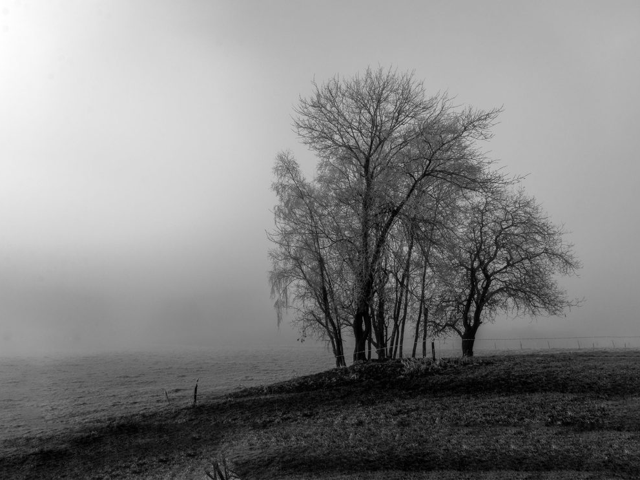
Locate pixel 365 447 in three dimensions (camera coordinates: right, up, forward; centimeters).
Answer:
(122, -558, 1164)

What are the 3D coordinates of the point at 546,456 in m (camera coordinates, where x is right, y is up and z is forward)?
(5.16, -4.93, 9.89)

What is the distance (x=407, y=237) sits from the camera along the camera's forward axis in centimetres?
1896

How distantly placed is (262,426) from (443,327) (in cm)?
1556

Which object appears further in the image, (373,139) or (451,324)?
(451,324)

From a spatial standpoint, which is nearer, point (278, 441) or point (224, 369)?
point (278, 441)

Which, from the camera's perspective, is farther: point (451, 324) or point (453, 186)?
point (451, 324)

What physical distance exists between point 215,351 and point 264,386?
181 ft

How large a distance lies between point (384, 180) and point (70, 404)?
2247 cm

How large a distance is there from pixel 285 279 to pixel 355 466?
1316 centimetres

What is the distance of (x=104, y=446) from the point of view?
48.6 ft

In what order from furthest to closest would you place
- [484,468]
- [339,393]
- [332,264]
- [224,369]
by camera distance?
[224,369]
[332,264]
[339,393]
[484,468]

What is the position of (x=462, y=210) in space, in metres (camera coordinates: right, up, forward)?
(6.46, 1.32, 19.59)

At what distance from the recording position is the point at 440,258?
18.8 m

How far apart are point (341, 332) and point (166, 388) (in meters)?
12.5

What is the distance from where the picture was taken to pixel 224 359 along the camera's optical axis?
179 ft

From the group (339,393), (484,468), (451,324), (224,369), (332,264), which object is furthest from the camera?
(224,369)

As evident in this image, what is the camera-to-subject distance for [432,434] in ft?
39.2

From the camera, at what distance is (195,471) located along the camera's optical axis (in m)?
11.6

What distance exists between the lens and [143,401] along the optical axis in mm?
23145

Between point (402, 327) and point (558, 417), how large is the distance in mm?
12160

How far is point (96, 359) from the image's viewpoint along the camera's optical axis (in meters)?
57.1

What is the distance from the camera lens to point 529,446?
10.5m
